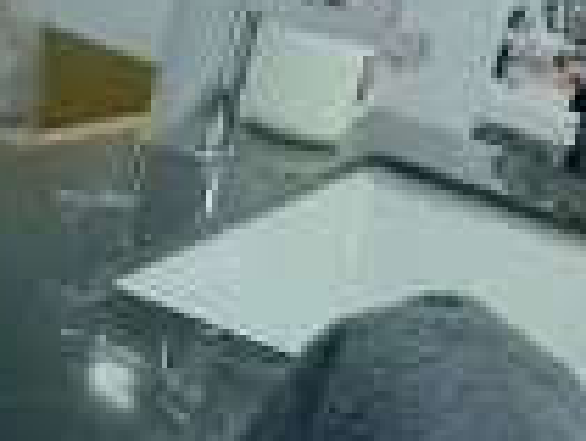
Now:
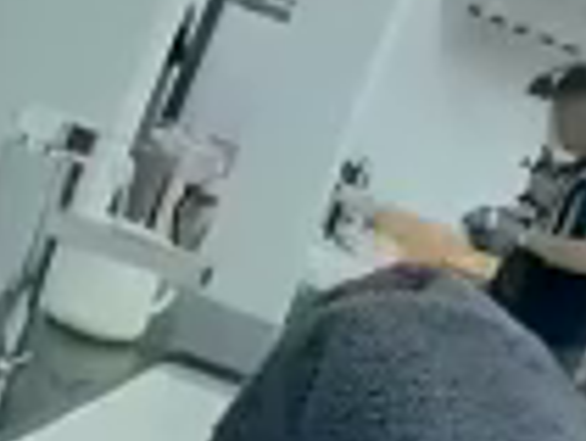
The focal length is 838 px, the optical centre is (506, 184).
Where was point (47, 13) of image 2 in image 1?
out of view
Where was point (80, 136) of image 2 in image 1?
out of view
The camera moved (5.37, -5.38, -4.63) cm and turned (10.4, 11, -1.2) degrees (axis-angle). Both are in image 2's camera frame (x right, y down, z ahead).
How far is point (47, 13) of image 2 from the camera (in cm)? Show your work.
Same point in image 1: out of view, so can't triangulate
Depth ≈ 117.0 cm
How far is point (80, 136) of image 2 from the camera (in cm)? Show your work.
Same point in image 1: out of view, so can't triangulate
Depth ≈ 51.8 cm
